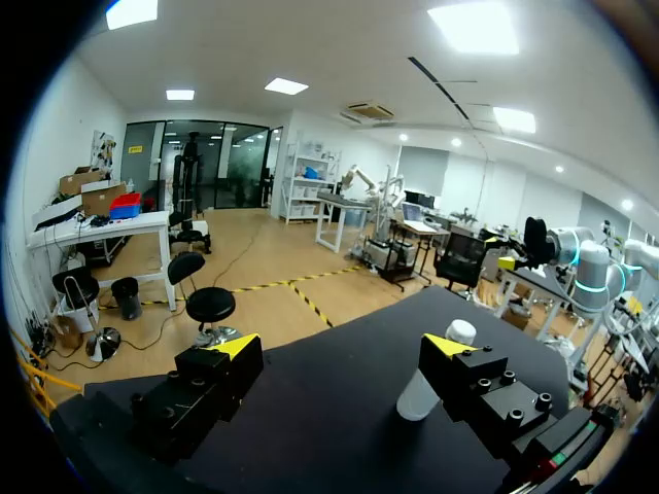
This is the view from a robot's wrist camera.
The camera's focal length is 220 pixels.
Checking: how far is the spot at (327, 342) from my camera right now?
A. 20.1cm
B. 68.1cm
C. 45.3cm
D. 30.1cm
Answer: C
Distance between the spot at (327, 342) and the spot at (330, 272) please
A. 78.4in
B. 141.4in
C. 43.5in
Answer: A
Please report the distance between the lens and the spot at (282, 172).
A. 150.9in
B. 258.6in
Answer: A
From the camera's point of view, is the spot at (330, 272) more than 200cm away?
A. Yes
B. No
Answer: A
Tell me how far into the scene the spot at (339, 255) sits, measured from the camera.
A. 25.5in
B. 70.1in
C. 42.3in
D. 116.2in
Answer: D
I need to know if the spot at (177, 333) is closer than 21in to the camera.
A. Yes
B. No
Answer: B
